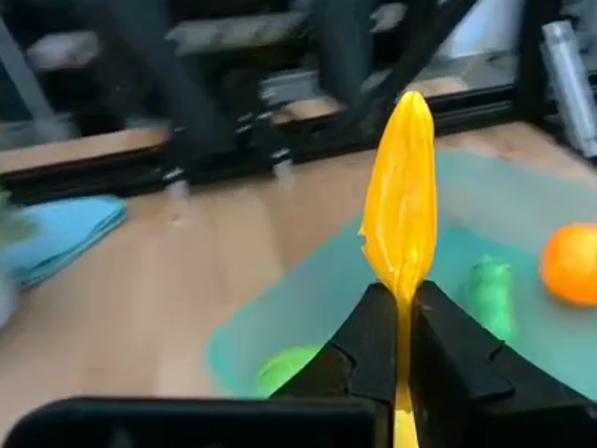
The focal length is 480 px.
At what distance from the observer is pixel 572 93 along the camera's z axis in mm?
477

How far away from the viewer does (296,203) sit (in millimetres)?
461

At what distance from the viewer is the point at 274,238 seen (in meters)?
0.417

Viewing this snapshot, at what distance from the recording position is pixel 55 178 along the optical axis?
0.520 metres

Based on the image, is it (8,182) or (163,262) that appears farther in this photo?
(8,182)

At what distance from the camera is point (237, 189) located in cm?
49.1

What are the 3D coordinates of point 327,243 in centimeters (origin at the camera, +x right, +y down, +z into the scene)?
(2.4, 1.5, 38.6)

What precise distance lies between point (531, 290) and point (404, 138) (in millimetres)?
269

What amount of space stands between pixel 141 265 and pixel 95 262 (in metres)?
0.041

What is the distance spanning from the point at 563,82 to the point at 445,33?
142 mm

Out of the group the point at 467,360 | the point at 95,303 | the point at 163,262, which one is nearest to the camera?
the point at 467,360

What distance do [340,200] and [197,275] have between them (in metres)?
0.150

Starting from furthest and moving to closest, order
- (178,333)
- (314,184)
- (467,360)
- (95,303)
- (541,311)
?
(314,184) > (95,303) > (178,333) > (541,311) > (467,360)

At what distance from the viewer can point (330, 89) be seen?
0.788 ft

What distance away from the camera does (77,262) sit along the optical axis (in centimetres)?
42.1

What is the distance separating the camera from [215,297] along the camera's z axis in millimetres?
366

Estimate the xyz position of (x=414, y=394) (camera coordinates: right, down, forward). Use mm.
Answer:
(22, 32, 89)

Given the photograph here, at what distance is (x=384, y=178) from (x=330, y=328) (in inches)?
8.75

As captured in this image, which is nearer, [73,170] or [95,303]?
[95,303]

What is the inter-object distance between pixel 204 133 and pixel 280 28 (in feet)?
0.272

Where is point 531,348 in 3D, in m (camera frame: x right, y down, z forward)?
(0.147, 0.079, 0.286)

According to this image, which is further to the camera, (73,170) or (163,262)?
(73,170)

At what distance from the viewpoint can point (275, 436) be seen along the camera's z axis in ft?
0.119
